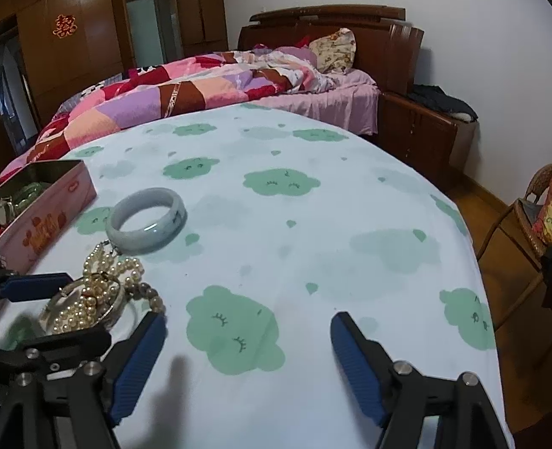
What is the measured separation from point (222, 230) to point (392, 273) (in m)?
0.12

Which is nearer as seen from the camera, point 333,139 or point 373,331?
point 373,331

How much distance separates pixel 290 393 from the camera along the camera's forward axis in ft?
0.33

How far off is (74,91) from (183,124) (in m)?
3.14

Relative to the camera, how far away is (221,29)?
9.030 feet

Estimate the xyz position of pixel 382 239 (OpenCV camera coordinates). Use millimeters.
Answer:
(77, 9, 176)

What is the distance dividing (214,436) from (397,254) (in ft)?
0.50

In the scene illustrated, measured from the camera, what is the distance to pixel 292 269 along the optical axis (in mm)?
163

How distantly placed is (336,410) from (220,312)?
0.08 m

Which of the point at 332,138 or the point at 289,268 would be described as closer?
the point at 289,268

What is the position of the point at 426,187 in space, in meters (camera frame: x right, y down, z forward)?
(0.155, -0.040, 0.233)

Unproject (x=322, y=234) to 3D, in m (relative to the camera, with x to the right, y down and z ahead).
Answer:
(0.033, 0.007, 0.186)

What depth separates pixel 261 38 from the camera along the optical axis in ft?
6.85

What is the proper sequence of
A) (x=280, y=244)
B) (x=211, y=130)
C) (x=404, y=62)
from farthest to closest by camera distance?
(x=404, y=62) > (x=211, y=130) > (x=280, y=244)

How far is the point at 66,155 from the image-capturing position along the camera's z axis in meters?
0.35

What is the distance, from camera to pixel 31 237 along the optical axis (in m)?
0.16

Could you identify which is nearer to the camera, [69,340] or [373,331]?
[69,340]

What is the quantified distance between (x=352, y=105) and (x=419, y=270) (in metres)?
1.34

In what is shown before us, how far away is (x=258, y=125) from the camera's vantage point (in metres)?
0.35

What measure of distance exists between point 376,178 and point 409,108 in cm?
130.5

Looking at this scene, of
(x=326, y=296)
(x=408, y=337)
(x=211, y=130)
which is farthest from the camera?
(x=211, y=130)

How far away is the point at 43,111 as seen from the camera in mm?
1951

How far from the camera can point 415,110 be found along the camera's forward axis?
1168 millimetres
